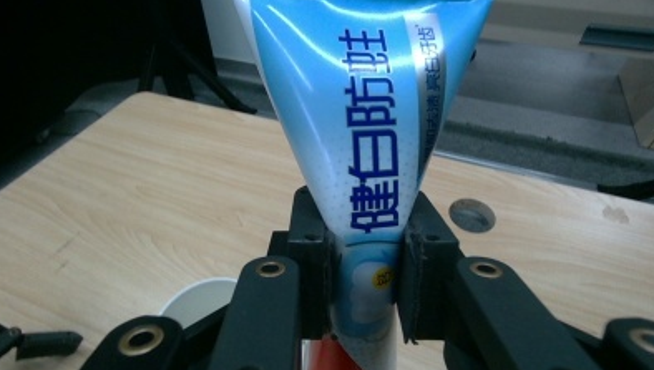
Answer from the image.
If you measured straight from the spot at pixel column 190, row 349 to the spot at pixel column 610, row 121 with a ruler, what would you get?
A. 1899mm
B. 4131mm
A.
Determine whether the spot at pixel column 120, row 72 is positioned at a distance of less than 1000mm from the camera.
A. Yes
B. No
B.
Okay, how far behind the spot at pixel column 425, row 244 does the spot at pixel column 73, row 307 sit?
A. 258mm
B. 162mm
A.
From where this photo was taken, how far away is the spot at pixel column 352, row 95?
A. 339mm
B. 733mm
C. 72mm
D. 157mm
C.
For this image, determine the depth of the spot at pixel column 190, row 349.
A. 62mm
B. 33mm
A.
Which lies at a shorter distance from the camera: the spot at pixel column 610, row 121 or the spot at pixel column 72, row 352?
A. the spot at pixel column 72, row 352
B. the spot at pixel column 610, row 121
A.
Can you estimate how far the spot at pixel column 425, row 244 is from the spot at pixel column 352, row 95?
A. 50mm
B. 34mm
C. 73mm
B.
